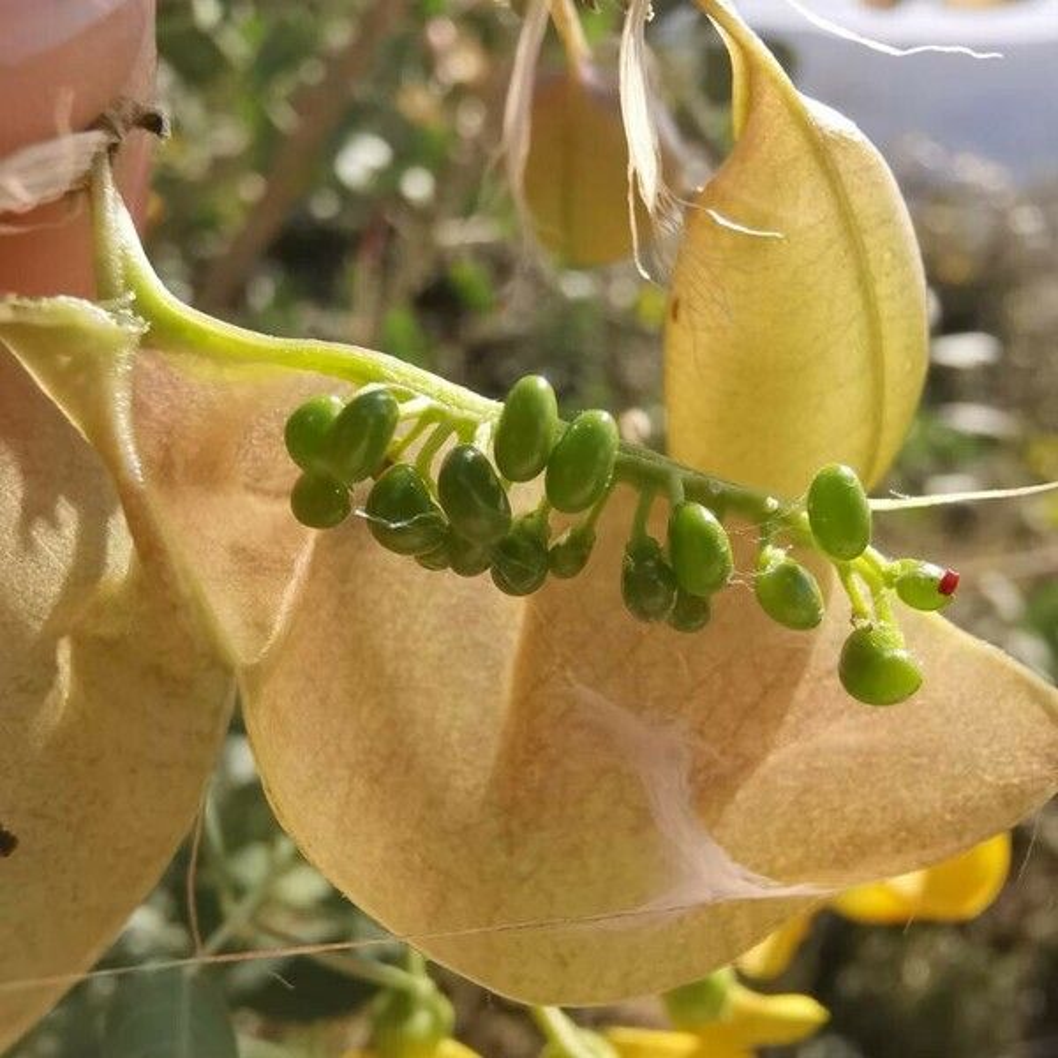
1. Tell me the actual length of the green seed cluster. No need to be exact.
3 centimetres
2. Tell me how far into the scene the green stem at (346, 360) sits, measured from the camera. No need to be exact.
11 centimetres
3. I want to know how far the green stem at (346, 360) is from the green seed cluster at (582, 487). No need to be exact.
1 centimetre
